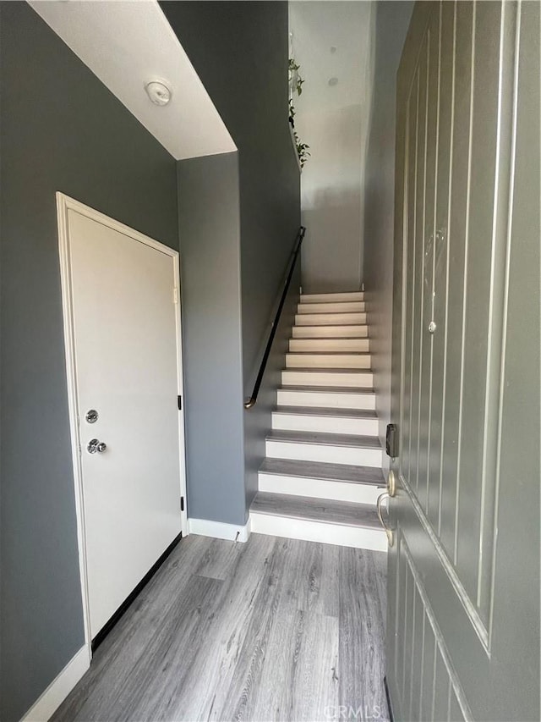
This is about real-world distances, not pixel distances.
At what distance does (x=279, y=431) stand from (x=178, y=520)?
42.2 inches

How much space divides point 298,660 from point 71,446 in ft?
4.50

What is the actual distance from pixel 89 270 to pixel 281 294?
2.08 metres

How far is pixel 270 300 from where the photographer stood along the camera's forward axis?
2777 millimetres

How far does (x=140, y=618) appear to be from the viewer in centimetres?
154

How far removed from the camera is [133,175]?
1586 millimetres

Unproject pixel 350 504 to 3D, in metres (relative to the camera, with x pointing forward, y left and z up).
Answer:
(2.18, -0.58, -1.05)

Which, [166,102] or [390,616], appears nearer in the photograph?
[390,616]

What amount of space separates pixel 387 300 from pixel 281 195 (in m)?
1.83

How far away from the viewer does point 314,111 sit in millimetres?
4840

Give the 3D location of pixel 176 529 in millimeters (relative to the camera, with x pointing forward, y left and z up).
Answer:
(2043, 645, -1152)

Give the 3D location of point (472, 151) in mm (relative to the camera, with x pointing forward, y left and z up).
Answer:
(479, -325, 336)

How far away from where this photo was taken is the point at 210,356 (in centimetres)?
204

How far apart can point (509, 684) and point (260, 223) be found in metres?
2.61

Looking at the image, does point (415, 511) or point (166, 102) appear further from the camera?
point (166, 102)

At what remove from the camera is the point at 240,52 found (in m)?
1.94

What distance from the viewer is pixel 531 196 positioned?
0.34m

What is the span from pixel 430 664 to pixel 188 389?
5.85ft

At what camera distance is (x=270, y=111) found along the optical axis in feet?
8.65

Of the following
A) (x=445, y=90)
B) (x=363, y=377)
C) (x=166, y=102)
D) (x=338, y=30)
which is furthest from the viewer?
(x=338, y=30)

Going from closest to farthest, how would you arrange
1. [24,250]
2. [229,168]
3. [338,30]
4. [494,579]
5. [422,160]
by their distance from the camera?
[494,579] < [422,160] < [24,250] < [229,168] < [338,30]

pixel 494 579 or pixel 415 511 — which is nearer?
pixel 494 579

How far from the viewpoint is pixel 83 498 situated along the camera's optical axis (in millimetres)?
1302
